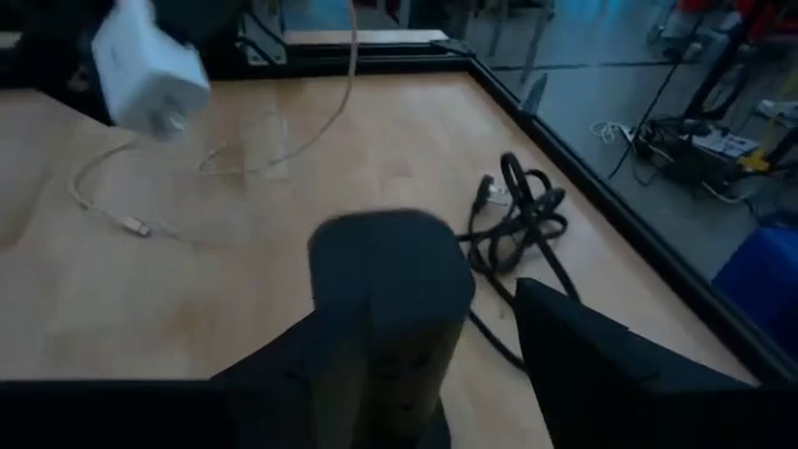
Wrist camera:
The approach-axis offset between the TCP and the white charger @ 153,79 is 7.5 centimetres.
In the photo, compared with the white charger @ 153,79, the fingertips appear lower.
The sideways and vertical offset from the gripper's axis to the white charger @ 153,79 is 11.0 centimetres to the left and 5.5 centimetres up.
